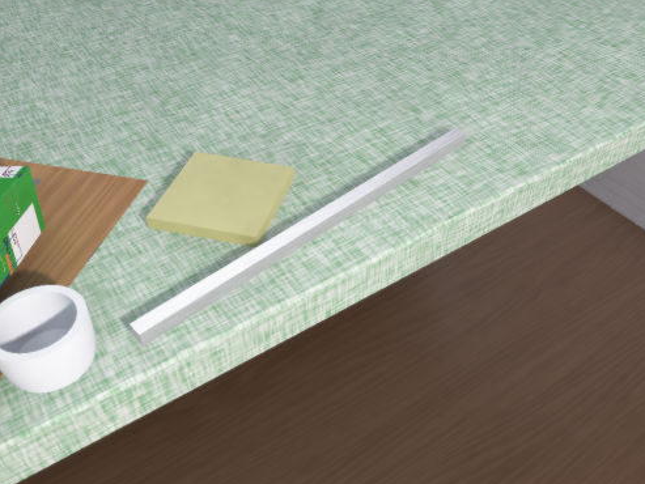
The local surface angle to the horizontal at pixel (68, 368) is 83°.
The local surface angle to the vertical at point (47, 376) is 6°.
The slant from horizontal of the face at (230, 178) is 0°.
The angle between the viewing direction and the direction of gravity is 47°.
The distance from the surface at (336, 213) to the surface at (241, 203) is 5.7 centimeters.
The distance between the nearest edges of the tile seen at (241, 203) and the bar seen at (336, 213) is 0.8 centimeters.
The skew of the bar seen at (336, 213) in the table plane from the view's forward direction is 50°.
